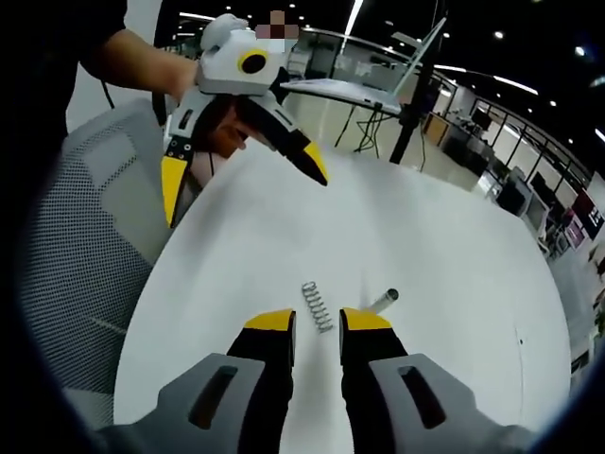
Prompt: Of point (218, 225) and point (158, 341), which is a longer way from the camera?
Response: point (218, 225)

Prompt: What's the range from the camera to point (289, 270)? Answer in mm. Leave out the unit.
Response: 211

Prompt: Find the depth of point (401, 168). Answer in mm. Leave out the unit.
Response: 472

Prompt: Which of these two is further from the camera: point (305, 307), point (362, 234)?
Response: point (362, 234)

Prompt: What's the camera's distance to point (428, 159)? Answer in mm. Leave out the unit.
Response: 3194

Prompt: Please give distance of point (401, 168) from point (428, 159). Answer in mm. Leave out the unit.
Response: 3540

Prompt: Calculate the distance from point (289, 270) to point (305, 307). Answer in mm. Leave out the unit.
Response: 46

